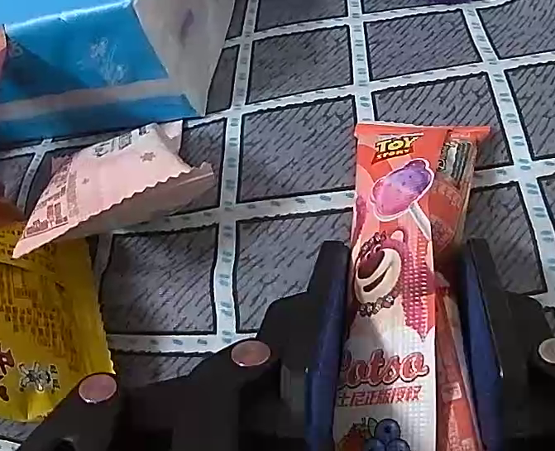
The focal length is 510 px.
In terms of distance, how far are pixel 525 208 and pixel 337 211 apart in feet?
0.168

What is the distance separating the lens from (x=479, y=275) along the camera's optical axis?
96 mm

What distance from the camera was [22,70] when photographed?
155 mm

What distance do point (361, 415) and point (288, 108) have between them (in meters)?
0.103

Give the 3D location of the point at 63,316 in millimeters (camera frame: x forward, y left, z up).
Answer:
(127, 58, -26)

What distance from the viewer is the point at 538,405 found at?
68 millimetres

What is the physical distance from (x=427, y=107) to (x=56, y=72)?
122 millimetres

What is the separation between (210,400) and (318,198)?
80 millimetres

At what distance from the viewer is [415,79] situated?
15.5 cm

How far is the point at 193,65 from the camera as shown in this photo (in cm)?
16.6

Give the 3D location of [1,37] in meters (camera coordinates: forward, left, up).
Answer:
(0.140, 0.093, 0.053)

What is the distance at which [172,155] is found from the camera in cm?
13.2

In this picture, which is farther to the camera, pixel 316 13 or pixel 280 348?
pixel 316 13

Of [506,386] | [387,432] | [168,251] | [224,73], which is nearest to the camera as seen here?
[506,386]

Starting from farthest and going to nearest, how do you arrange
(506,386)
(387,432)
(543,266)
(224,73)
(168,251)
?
1. (224,73)
2. (168,251)
3. (543,266)
4. (387,432)
5. (506,386)

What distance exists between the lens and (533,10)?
154 mm

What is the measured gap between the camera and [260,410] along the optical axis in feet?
0.261

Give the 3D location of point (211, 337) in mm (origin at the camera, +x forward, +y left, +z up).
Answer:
(132, 18, -29)

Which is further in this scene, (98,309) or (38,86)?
(38,86)

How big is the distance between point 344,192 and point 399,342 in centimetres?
5.7

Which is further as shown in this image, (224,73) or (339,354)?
(224,73)

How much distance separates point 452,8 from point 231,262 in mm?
121

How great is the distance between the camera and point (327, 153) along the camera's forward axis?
0.151 metres
